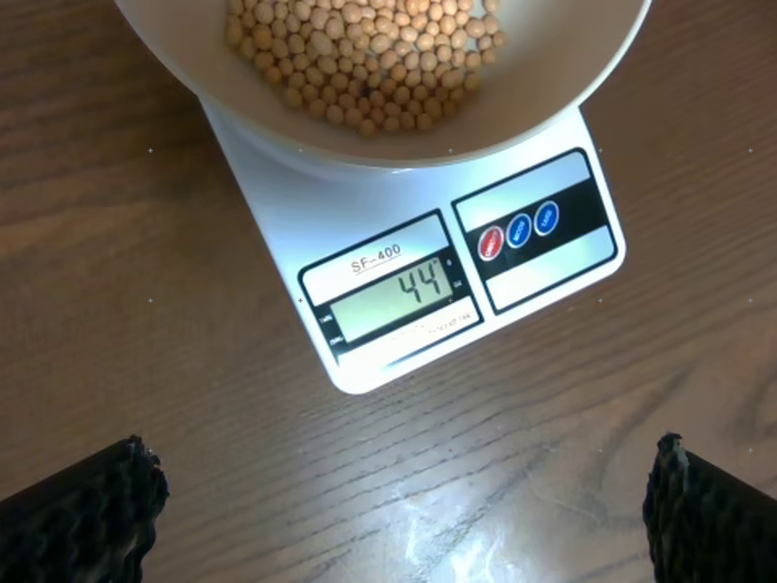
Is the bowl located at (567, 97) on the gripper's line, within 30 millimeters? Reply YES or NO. NO.
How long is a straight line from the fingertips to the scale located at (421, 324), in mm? 141 millimeters.
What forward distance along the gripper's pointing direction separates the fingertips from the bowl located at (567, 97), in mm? 96 millimeters.
